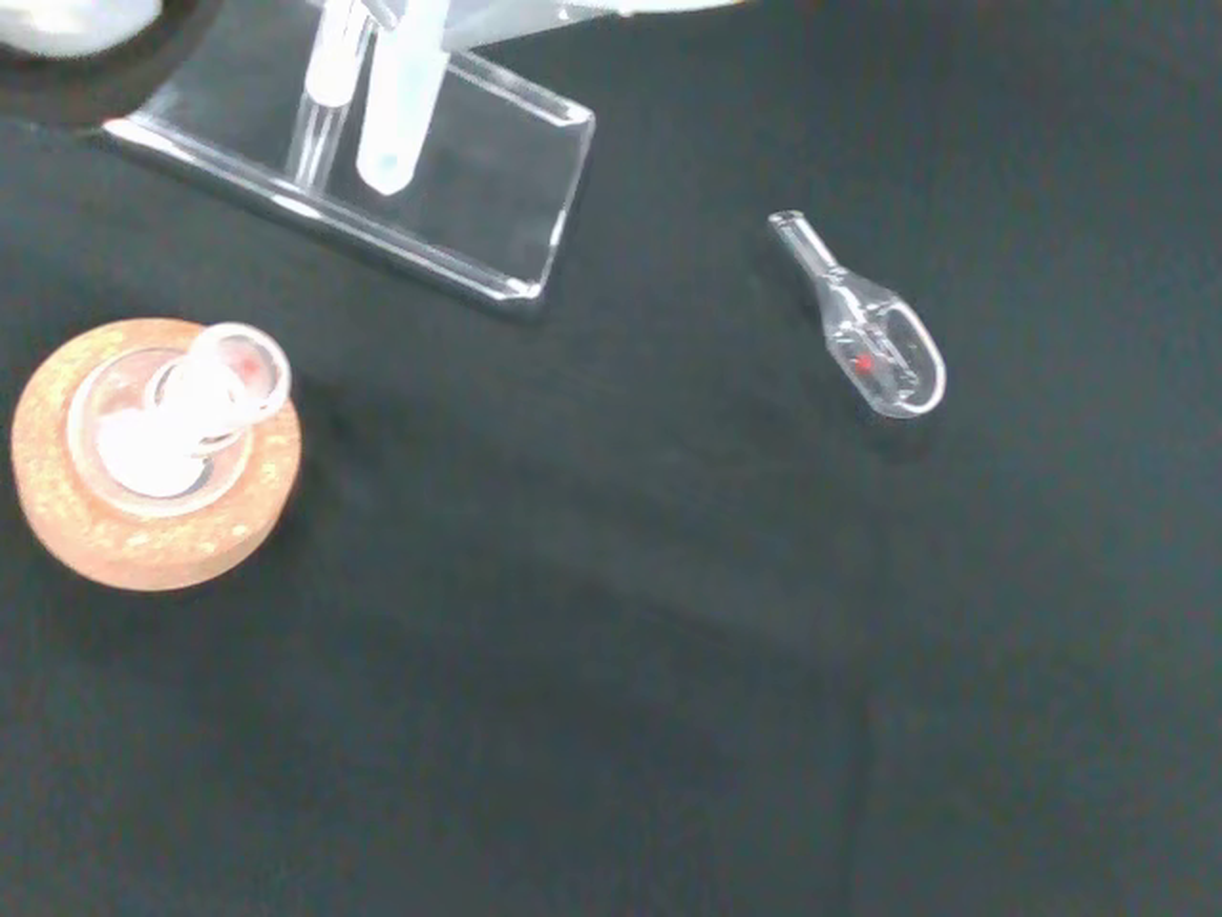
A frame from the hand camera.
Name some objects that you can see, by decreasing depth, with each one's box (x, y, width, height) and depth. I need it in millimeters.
1. clear glass flask: [769, 210, 176, 208], 500 mm
2. clear acrylic stand: [105, 0, 491, 313], 460 mm
3. round cork stand: [11, 319, 291, 273], 340 mm
4. clear glass flask: [67, 323, 223, 195], 333 mm

